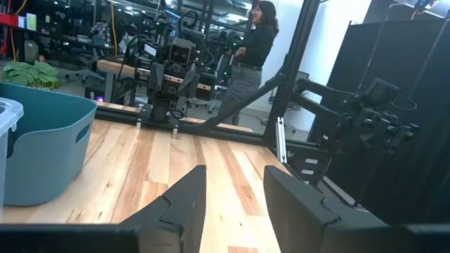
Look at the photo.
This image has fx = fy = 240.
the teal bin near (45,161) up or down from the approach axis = down
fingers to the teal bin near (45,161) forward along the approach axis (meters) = 0.177
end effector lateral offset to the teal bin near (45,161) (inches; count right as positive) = -9.0
